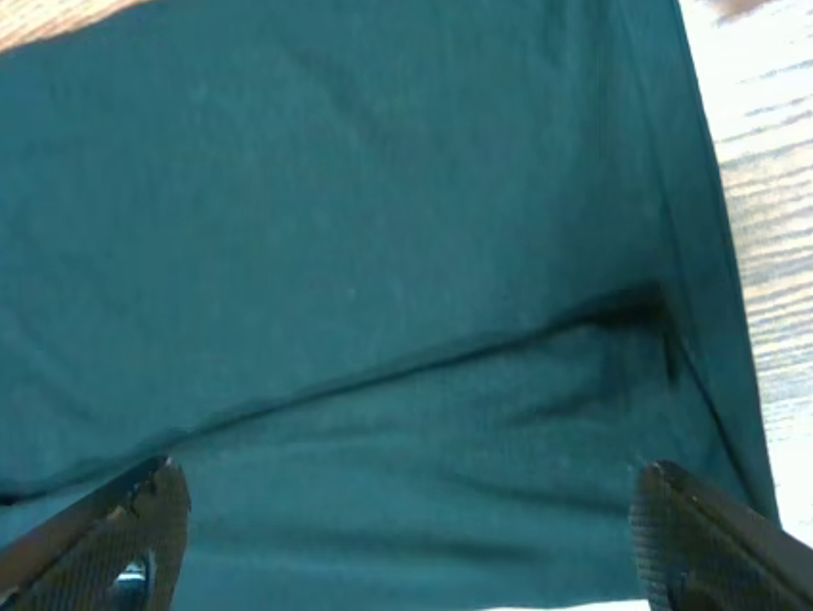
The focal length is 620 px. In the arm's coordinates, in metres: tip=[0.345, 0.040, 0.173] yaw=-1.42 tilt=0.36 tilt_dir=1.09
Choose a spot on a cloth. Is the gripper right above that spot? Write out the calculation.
Cloth: at (291, 236)
Going straight down, the gripper lands at: (534, 256)
Offset right in the image ≈ -0.116 m
Offset up in the image ≈ 0.001 m
Image right, in the arm's axes = (cos(yaw), sin(yaw)) = (cos(-1.42), sin(-1.42)) = (0.150, -0.989)
Image up, in the arm's axes = (-sin(yaw), cos(yaw)) = (0.989, 0.150)
Move = offset right × image right + offset up × image up = -0.116 × (0.150, -0.989) + 0.001 × (0.989, 0.150) = (-0.016, 0.115) m
Goal = tip + move = (0.345, 0.040) + (-0.016, 0.115) = (0.329, 0.155) m
Length of the move = √((-0.016)² + 0.115²) = 0.116 m
Lined up (within 0.02 m)? 0.116 ≥ 0.02, so no
